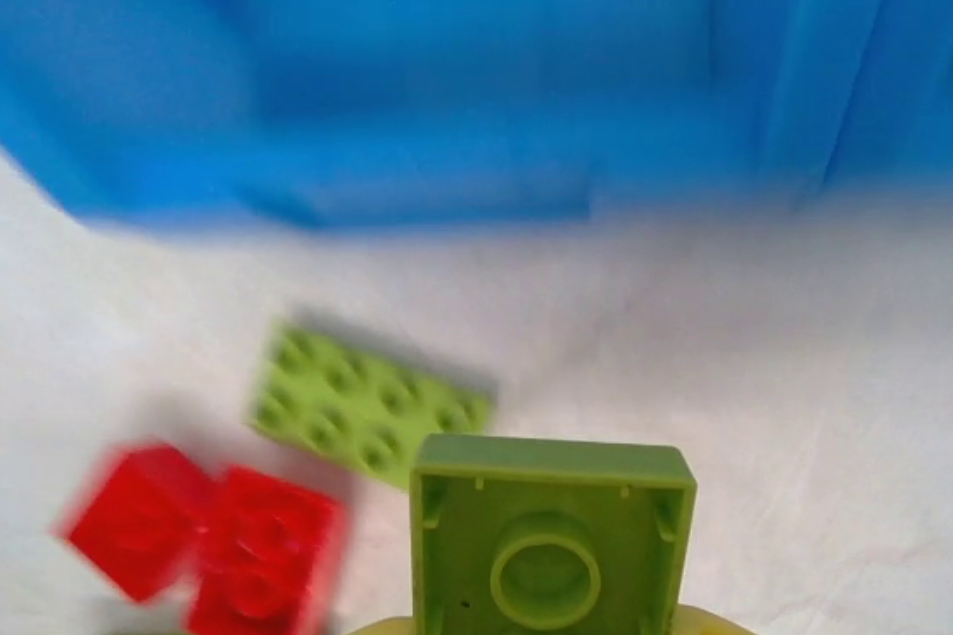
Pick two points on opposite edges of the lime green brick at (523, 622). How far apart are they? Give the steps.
Physical size ≈ 2.9 cm
Edge pixels: (416, 622), (668, 622)
Size in the image = 668 − 416 = 252 px
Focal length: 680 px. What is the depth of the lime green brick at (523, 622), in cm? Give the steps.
Depth = focal length × physical size ÷ size in the image = 680 × 2.9 ÷ 252 = 7.8 cm
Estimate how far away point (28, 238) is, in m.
0.205
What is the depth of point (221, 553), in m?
0.179
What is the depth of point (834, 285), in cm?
17.6
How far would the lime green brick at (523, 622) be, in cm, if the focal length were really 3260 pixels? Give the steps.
Depth = focal length × physical size ÷ size in the image = 3260 × 2.9 ÷ 252 = 37.5 cm
